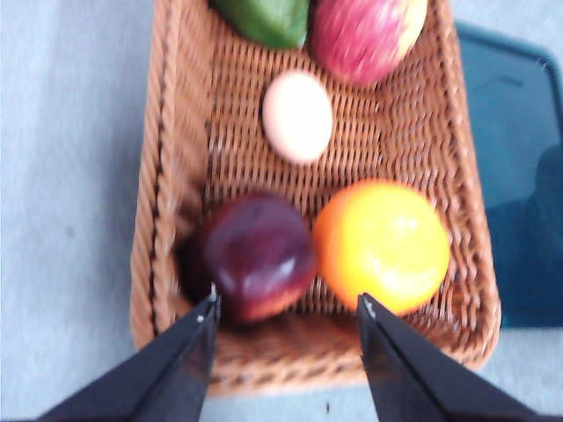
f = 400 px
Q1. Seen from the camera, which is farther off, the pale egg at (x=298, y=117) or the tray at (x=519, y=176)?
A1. tray

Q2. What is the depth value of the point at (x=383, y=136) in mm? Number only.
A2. 300

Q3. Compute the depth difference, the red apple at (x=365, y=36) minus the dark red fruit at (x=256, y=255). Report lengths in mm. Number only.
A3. 66

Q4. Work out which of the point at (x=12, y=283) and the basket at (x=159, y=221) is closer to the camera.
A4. basket at (x=159, y=221)

